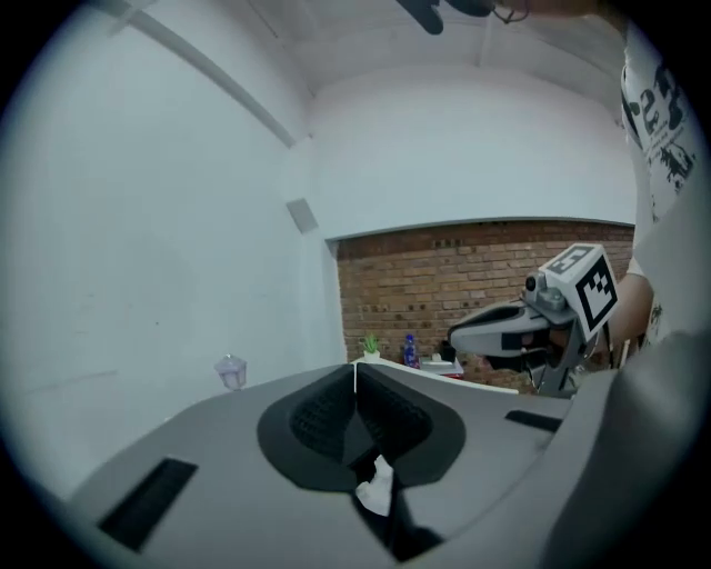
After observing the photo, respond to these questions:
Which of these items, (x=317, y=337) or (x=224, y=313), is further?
(x=317, y=337)

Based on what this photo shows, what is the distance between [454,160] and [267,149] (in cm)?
132.2

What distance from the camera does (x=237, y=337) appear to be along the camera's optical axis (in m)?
0.682

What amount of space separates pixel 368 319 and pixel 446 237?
2.930 ft

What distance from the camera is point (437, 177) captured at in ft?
3.309

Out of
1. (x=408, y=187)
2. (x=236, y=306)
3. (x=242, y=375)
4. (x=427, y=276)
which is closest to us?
(x=242, y=375)

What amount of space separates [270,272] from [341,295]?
63.8cm

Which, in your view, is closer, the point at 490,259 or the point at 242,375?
the point at 242,375

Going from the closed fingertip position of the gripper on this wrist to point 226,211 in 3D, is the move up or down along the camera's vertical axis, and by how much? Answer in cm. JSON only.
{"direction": "up", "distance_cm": 40.0}

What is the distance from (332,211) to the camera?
4.004ft

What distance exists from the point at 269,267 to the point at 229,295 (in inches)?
12.11

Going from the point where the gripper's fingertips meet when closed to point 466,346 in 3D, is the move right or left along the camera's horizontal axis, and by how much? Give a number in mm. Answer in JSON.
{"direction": "right", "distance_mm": 115}

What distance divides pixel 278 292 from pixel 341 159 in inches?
45.52

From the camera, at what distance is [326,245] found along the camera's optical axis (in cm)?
127.6

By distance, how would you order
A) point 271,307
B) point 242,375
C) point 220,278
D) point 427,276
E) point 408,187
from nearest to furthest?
point 242,375, point 220,278, point 271,307, point 408,187, point 427,276

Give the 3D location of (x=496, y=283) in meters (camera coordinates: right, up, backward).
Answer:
(1.062, -0.001, -1.061)

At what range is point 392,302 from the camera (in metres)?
1.296

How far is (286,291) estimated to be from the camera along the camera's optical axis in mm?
1057

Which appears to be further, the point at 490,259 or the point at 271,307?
the point at 490,259

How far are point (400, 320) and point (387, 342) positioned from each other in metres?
0.217

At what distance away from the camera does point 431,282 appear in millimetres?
1208

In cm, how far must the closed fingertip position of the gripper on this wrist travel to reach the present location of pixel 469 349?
13.1

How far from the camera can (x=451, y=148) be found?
0.961 metres

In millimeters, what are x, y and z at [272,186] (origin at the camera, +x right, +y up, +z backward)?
(-549, 643, -947)

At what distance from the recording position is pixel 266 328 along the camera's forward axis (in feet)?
2.831

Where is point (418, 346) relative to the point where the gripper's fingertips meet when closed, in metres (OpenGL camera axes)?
(0.484, -0.443, -1.133)

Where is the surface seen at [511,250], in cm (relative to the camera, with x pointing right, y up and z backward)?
(120.3, 25.8, -101.5)
